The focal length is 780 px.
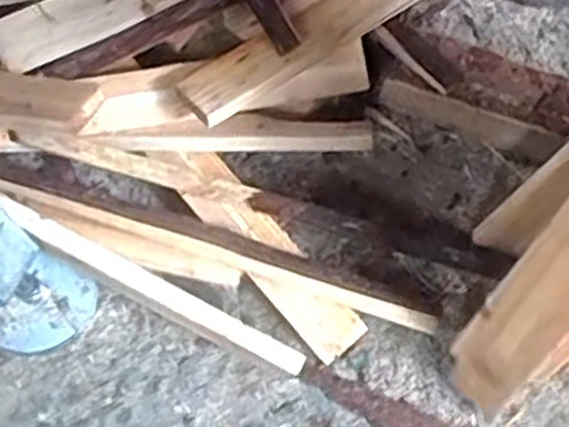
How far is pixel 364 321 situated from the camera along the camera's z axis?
0.72 m

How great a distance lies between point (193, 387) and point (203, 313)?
83mm

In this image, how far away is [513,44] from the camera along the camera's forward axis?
847 mm

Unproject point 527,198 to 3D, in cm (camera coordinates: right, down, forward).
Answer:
(20.1, -1.2, 64.1)

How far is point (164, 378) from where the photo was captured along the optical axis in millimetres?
714

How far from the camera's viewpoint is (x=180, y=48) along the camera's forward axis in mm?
771

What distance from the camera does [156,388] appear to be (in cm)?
71.0

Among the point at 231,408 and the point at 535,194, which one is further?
the point at 231,408

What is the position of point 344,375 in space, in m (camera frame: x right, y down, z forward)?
(0.055, 0.148, 0.712)

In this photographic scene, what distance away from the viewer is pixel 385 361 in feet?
2.37

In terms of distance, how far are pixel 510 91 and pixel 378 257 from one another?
207 mm

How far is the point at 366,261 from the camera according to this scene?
754 millimetres

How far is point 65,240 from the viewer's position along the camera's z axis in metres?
0.66

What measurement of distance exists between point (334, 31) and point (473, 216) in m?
0.23

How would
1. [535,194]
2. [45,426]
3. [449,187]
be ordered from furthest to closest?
[449,187], [45,426], [535,194]

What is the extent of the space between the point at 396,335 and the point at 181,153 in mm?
263

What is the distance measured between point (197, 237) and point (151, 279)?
54 mm

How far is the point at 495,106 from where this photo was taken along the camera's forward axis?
2.463 feet

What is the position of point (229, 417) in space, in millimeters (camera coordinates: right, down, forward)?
(-50, 183, 703)

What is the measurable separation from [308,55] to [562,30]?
1.053 feet

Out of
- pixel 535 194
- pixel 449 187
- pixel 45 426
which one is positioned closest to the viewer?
pixel 535 194

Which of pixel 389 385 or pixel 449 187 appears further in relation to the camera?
pixel 449 187

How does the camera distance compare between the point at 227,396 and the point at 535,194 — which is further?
the point at 227,396
